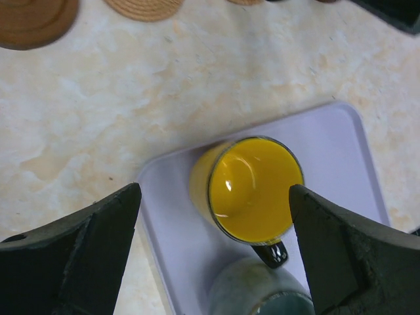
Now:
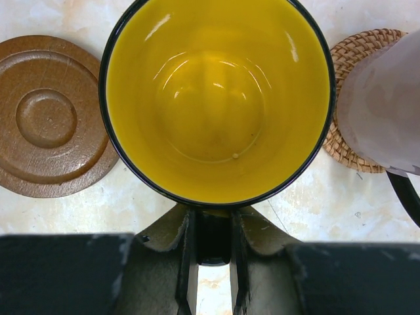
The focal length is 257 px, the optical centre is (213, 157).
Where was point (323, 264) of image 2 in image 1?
on the gripper
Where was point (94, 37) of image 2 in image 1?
out of view
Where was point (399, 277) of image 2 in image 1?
on the gripper
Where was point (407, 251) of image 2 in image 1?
on the gripper
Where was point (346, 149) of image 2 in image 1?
out of view
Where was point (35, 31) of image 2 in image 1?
out of view
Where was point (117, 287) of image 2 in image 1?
on the gripper
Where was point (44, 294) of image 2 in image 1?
on the gripper
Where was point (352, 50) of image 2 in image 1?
out of view
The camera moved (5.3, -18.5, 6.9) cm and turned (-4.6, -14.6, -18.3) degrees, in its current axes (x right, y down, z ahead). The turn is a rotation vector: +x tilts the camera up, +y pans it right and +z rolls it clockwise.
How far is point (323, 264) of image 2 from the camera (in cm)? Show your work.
Match in image 1: it moves with the camera, so can't triangulate
Estimated depth ≈ 3.2 cm
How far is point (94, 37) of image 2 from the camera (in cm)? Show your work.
Match in image 1: out of view, so can't triangulate
Estimated depth ≈ 17.9 cm
